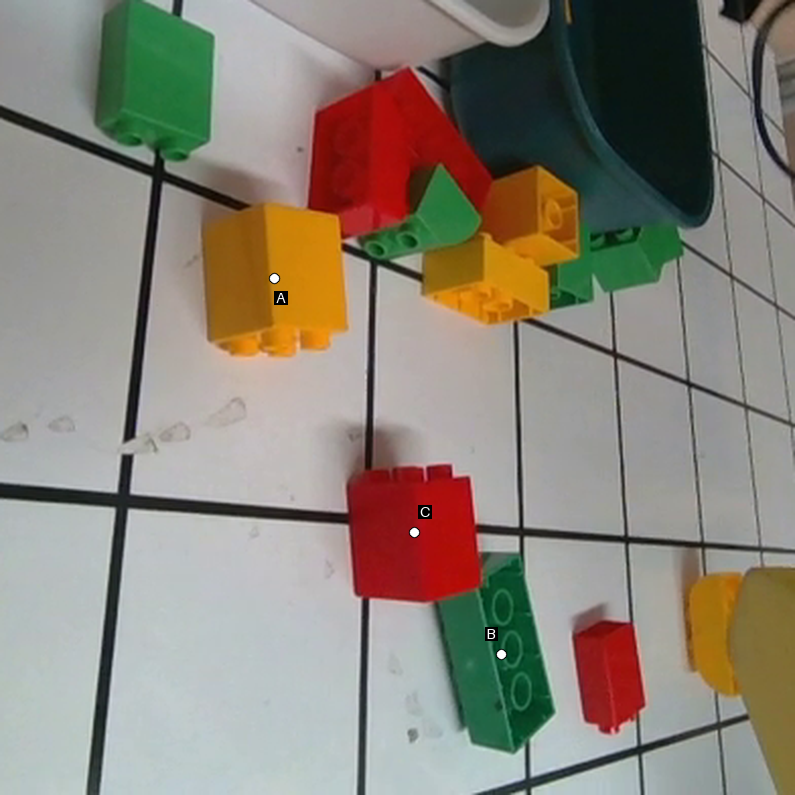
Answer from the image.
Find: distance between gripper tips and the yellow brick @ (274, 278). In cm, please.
15.0
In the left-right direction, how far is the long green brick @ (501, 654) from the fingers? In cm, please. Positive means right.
6.3
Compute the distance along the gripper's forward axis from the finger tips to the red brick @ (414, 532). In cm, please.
13.4
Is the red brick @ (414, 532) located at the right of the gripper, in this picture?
Yes.
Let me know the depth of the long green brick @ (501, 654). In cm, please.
29.4
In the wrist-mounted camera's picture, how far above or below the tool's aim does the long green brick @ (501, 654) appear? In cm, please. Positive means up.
-17.1
